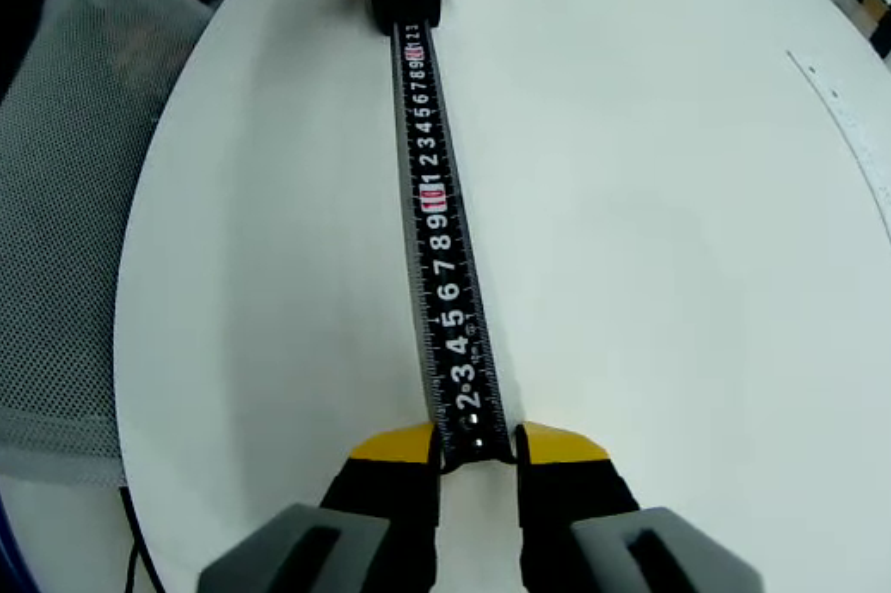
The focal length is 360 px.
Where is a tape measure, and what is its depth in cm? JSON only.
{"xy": [454, 349], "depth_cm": 12.1}
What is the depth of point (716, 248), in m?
0.152
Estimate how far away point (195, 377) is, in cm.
12.7
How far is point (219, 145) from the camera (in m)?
0.173
